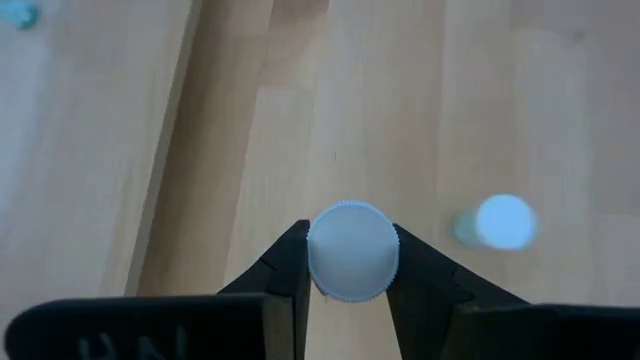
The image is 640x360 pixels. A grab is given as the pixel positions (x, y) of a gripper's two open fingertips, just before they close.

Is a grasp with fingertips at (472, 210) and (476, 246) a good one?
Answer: No

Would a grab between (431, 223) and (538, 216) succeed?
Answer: Yes

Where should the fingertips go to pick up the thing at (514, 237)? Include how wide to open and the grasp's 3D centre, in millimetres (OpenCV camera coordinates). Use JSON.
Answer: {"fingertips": [[471, 187], [498, 270]], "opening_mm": 48, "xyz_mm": [92, 25, 182]}

